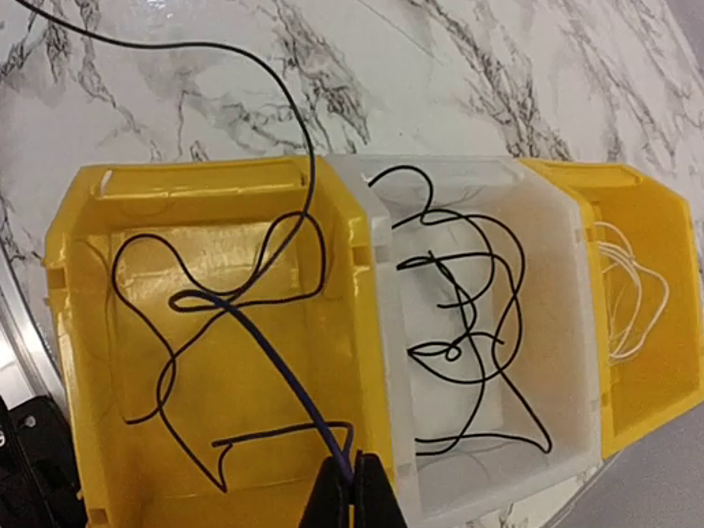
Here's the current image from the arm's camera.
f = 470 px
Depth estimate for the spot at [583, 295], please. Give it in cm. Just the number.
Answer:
21.8
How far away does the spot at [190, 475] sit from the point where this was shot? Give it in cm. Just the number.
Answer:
21.7
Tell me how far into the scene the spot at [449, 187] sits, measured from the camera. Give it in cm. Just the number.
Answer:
24.0
